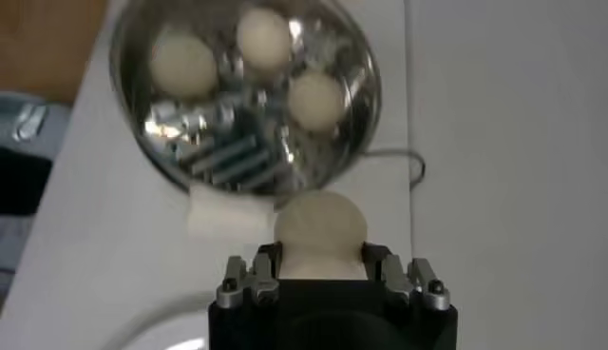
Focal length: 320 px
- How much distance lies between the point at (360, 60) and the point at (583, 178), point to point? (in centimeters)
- approx. 34.3 cm
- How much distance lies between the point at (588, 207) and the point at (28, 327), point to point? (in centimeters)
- approx. 74.1 cm
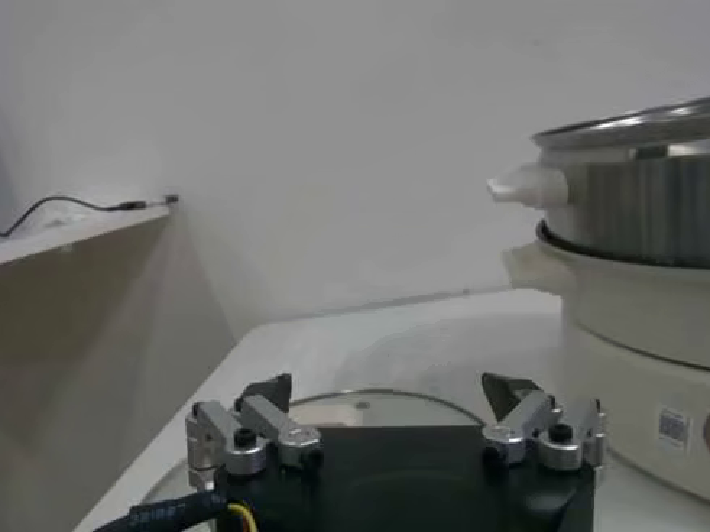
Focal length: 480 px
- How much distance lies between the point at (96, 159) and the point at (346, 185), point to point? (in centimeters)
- approx. 40.6 cm
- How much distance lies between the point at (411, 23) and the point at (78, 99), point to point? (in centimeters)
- approx. 51.8 cm
